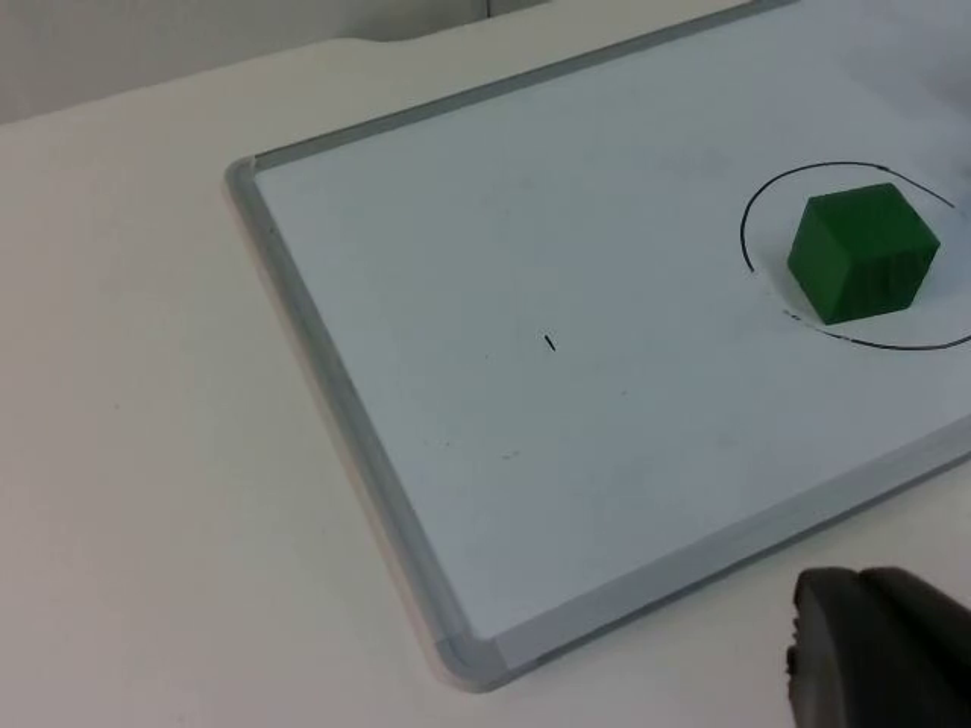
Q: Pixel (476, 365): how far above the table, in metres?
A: 0.000 m
